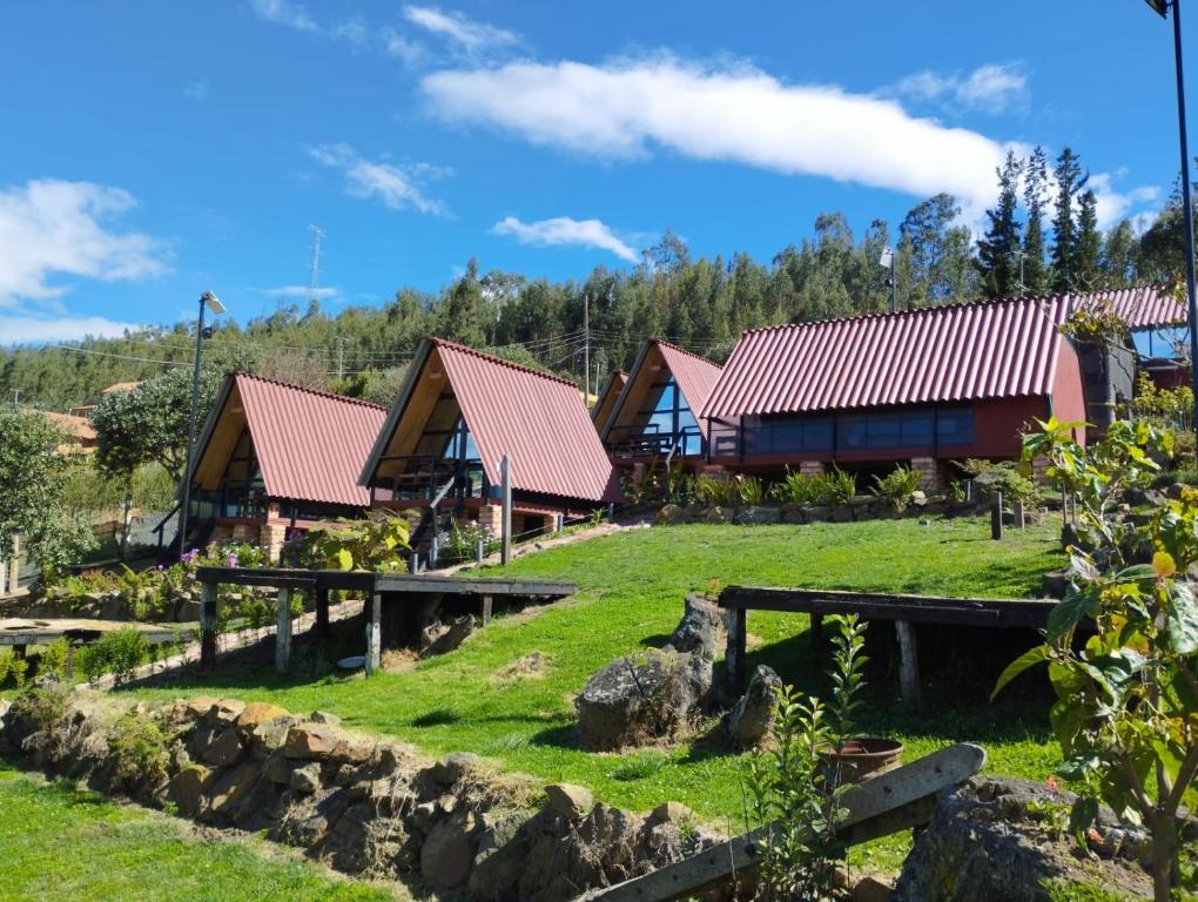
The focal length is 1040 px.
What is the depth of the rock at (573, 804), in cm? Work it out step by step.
Edges: (547, 802), (595, 802)
True size ≈ 33.4 cm
Size in the image = 595 - 547 = 48 px
Depth = focal length × true size / size in the image = 1040 × 33.4 / 48 = 723.7 cm
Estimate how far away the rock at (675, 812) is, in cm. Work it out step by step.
Edges: (649, 815), (694, 815)
True size ≈ 28.7 cm
Size in the image = 694 - 649 = 45 px
Depth = focal length × true size / size in the image = 1040 × 28.7 / 45 = 663.3 cm
